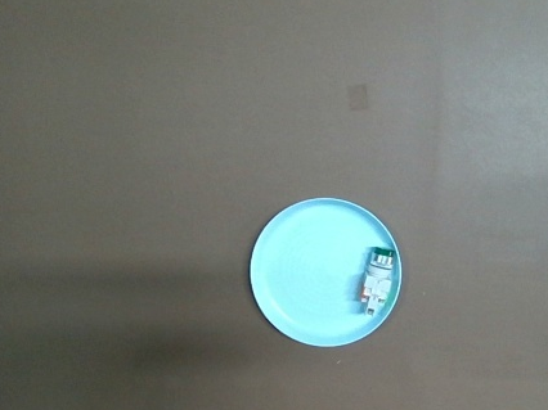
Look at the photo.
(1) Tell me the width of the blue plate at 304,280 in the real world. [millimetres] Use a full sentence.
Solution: The span of the blue plate at 304,280 from edge to edge is 188 millimetres.
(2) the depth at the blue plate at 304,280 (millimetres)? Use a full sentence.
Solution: The blue plate at 304,280 lies at roughly 627 millimetres from the camera.
